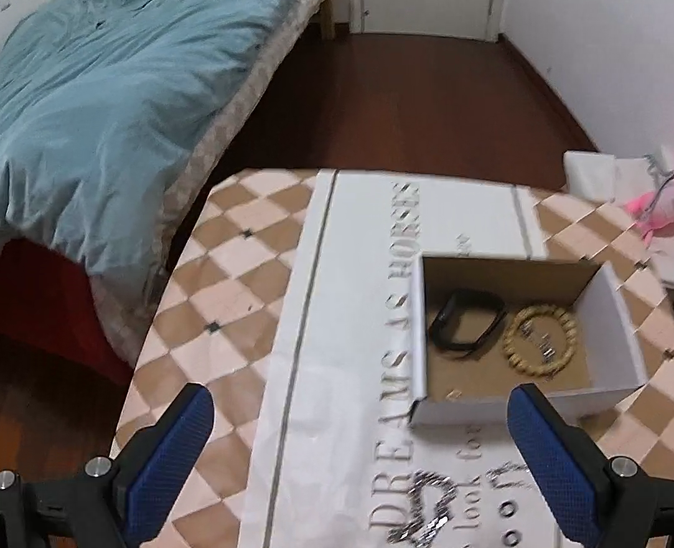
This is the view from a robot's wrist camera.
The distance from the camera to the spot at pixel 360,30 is 80.3 in.
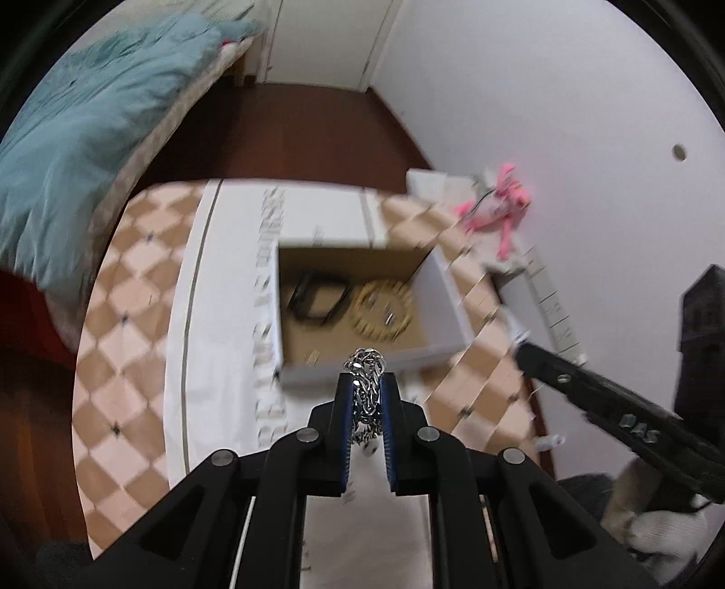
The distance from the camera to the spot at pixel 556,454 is 26.6 in.
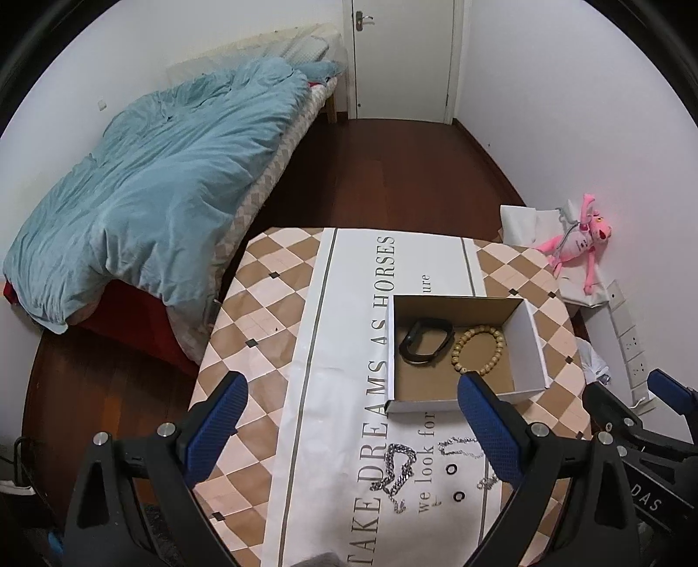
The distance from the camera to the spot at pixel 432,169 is 56.5 in.
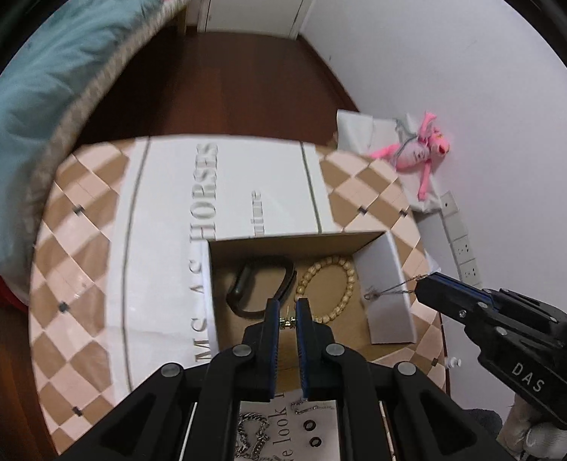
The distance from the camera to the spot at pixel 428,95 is 26.6 in.
